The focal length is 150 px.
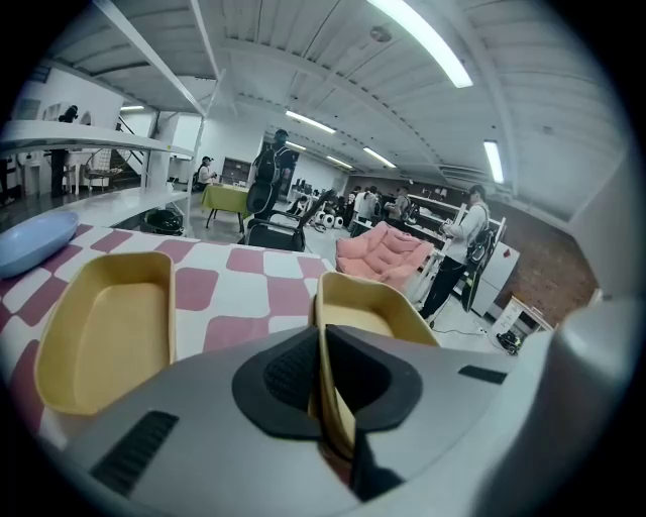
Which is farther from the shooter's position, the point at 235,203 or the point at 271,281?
the point at 235,203

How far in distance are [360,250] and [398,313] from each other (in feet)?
4.510

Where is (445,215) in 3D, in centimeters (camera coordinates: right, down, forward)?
(340.0, -102.0, 339.4)

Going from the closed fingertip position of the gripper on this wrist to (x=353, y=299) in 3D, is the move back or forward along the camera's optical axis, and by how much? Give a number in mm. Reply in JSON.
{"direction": "forward", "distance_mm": 60}

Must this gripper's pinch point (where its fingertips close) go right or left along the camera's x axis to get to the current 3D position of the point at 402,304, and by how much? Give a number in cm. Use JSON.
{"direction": "right", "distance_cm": 8.7}

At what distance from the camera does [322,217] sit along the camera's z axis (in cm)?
481.5

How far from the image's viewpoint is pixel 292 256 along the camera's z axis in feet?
1.108

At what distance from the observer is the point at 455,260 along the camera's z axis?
1265 millimetres

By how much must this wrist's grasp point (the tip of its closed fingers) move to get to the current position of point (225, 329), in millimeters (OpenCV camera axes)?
(-107, 27, 25)

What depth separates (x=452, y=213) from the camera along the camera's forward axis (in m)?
3.233

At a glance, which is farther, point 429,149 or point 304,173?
point 304,173

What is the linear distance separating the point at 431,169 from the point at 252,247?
525.3cm

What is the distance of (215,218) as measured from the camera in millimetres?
2481

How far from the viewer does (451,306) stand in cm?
226.4

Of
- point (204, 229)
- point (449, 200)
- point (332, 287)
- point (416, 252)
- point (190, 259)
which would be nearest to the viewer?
point (332, 287)

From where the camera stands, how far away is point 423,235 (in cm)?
382.2

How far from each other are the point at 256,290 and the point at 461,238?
182.9 centimetres

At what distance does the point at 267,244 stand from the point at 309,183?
4.807m

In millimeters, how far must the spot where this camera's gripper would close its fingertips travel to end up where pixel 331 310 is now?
47

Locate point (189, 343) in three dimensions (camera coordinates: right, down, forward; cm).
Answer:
(-12.3, 8.6, 10.4)

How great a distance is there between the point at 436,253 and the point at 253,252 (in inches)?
76.16

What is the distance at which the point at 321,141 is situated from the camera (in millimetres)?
4695

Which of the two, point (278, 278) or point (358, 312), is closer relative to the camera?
point (358, 312)

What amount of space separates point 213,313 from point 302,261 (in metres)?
0.214

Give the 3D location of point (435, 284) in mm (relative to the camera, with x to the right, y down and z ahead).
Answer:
(1291, 350, 1454)

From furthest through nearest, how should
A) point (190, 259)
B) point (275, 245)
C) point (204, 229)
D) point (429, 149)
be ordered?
1. point (429, 149)
2. point (204, 229)
3. point (275, 245)
4. point (190, 259)

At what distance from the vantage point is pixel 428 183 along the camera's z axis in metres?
3.909
